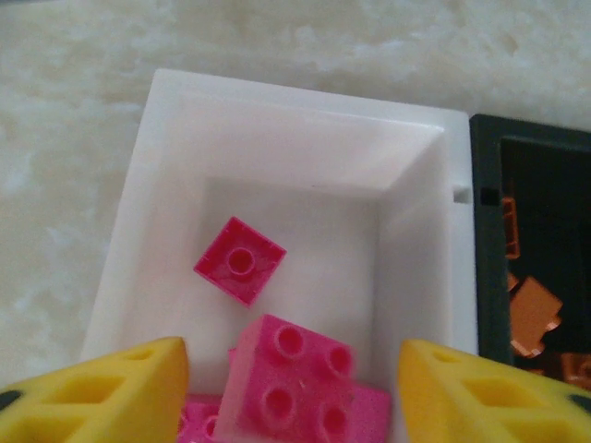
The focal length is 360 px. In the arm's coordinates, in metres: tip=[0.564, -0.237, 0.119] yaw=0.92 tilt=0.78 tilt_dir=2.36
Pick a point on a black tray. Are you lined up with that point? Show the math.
Black tray: at (531, 149)
Spot straight below the gripper: (268, 350)
Offset right in the image ≈ 0.097 m
Offset up in the image ≈ 0.076 m
Image right, in the arm's axes = (cos(yaw), sin(yaw)) = (cos(0.92), sin(0.92)) = (0.606, 0.796)
Image up, in the arm's axes = (-sin(yaw), cos(yaw)) = (-0.796, 0.606)
Move = offset right * image right + offset up * image up = 0.097 * (0.606, 0.796) + 0.076 * (-0.796, 0.606) = (-0.002, 0.123) m
Target = tip + move = (0.564, -0.237) + (-0.002, 0.123) = (0.562, -0.114) m
Length of the move = sqrt((-0.002)^2 + 0.123^2) = 0.123 m
Lined up (within 0.02 m)? 0.123 >= 0.02, so no
